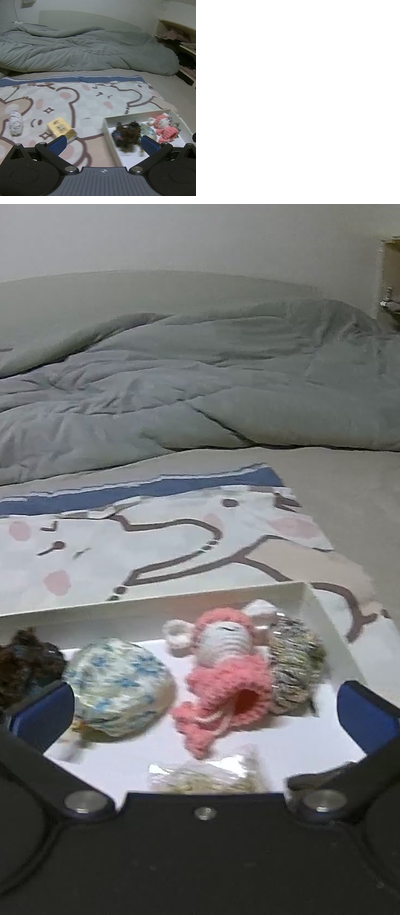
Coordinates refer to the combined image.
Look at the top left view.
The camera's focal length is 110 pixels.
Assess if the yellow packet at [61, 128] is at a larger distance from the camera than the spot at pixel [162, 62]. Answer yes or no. No
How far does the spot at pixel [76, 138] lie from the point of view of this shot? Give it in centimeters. 29.2
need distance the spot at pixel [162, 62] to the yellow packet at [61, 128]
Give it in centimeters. 104.3
